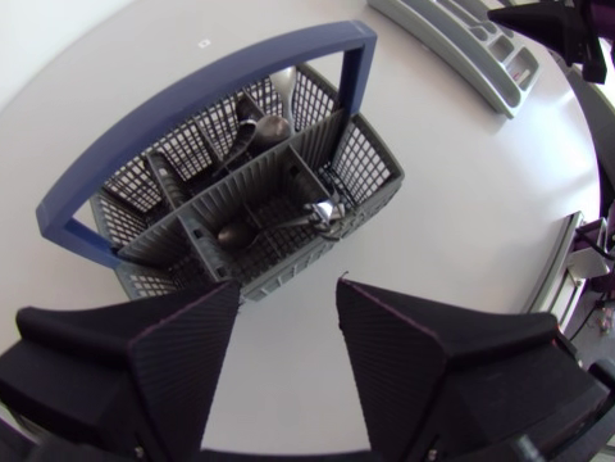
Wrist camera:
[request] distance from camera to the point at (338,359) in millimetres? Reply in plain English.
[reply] I'd say 291 mm.
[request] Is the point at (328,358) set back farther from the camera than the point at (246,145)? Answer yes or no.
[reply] Yes.
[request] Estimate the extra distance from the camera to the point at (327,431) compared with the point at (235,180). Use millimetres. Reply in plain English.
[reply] by 62 mm
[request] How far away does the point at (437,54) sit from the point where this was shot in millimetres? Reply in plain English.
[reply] Maybe 402 mm.
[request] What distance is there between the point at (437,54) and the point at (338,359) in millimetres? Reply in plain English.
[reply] Best guess: 494 mm.
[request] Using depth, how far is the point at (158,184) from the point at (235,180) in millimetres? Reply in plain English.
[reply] Just about 67 mm.
